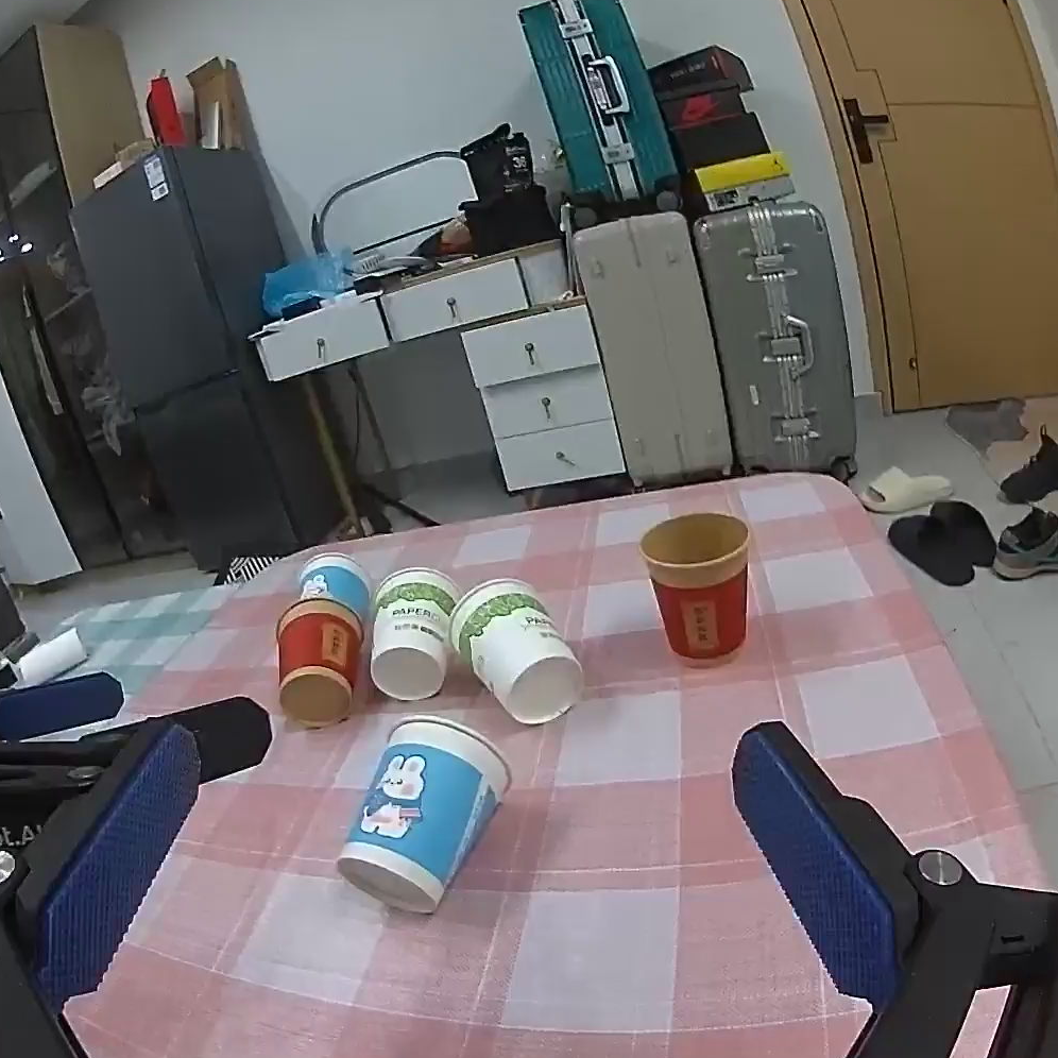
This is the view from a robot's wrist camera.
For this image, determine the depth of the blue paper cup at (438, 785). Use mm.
about 307 mm
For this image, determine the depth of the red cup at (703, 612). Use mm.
about 389 mm
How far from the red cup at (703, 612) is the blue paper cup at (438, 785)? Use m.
about 0.20 m
